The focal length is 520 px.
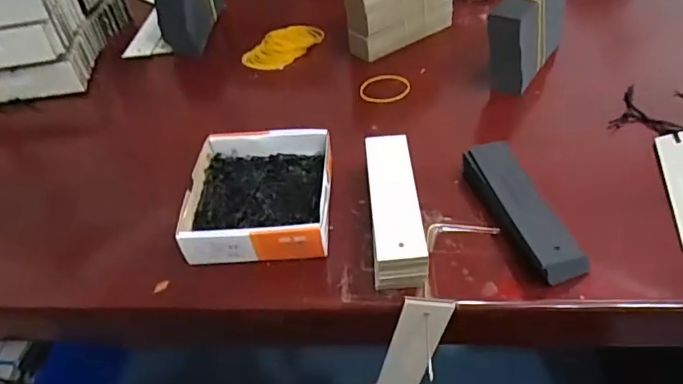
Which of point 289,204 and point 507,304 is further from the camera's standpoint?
point 289,204

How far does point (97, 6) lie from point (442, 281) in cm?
51.2

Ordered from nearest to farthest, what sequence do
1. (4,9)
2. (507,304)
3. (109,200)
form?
(507,304), (4,9), (109,200)

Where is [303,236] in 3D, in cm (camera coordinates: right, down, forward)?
(-2.4, 3.0, 35.1)

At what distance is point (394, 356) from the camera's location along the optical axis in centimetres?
35.5

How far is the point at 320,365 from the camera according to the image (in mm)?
1109

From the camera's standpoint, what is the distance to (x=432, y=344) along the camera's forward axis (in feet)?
1.128

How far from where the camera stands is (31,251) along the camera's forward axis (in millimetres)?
592

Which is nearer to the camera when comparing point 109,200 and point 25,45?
point 25,45

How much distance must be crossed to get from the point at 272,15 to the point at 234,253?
0.401 metres

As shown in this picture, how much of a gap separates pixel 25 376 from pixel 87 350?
0.130 meters

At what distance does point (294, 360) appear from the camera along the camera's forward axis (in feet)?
3.669

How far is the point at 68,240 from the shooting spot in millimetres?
603

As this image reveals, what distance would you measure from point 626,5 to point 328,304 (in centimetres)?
108.3

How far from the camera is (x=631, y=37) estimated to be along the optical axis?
3.547ft

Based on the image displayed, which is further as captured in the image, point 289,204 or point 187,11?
point 187,11

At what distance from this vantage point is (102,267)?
2.043ft

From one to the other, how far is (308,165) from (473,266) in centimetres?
15.7

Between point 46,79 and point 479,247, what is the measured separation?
44.7cm

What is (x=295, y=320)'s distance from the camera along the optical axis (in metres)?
1.126

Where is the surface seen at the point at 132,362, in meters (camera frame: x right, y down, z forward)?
(-0.456, 0.379, 1.182)

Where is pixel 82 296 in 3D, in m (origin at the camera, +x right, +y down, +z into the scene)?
(-0.292, 0.121, 0.618)

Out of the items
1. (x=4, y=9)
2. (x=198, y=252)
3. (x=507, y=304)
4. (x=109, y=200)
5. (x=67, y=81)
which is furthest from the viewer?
(x=109, y=200)
